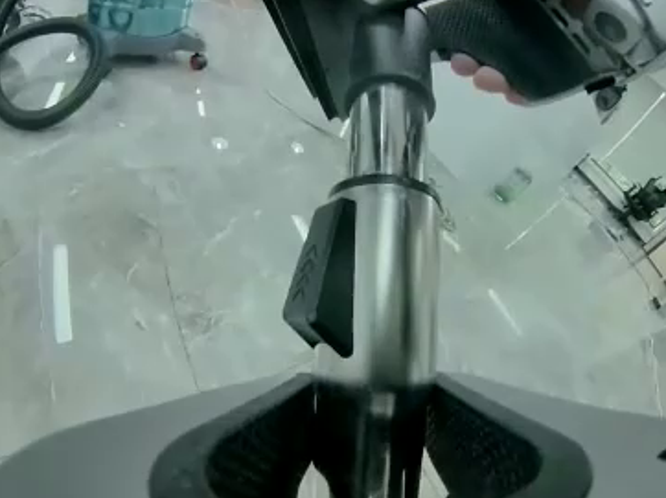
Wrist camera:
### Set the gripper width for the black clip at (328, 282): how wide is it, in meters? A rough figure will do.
About 0.02m.

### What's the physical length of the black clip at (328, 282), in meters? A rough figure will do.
About 0.05m.

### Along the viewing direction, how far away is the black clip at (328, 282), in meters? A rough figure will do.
About 0.09m.

